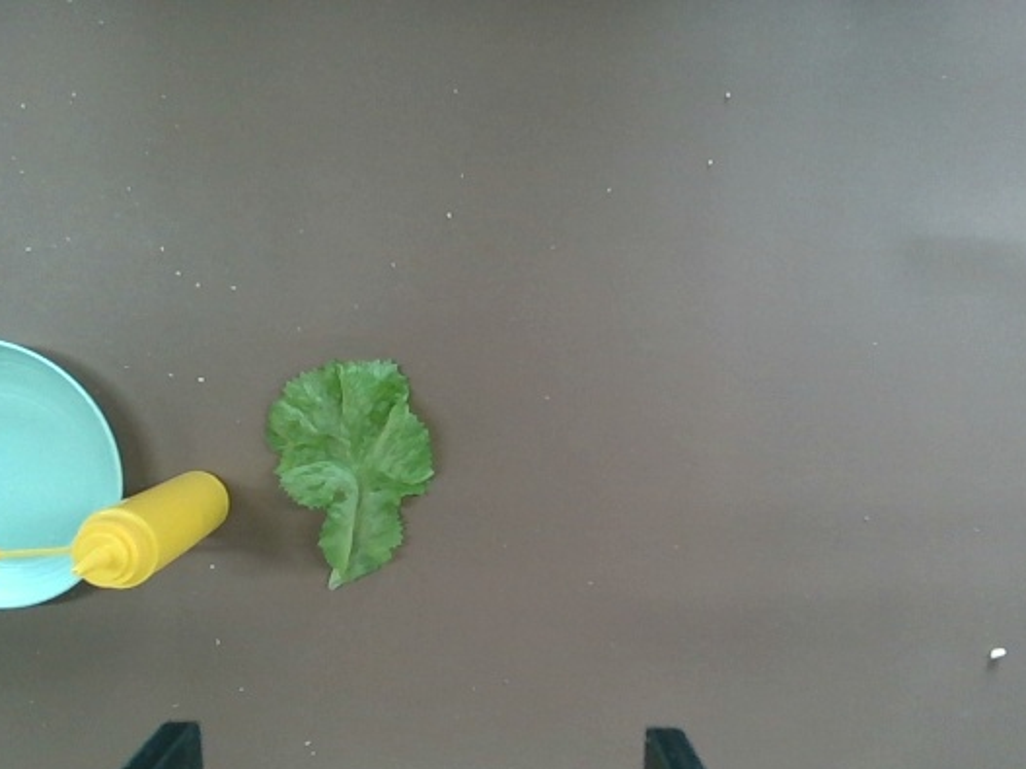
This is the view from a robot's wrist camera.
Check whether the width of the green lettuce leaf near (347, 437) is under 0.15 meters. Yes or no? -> yes
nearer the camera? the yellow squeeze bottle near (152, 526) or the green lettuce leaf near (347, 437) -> the yellow squeeze bottle
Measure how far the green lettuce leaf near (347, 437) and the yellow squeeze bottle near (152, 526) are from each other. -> approximately 156 millimeters
